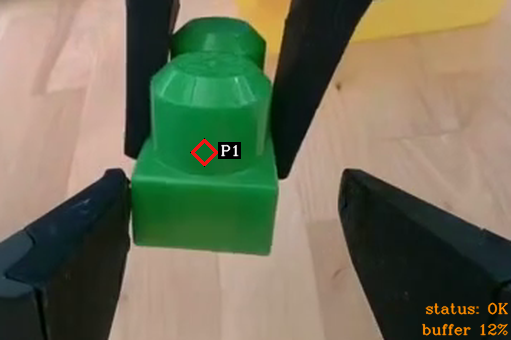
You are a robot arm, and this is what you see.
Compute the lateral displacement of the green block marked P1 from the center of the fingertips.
8 millimeters left.
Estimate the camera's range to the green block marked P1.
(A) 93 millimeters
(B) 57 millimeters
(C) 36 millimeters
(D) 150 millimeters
(A) 93 millimeters
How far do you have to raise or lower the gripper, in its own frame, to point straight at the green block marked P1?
17 millimeters up.
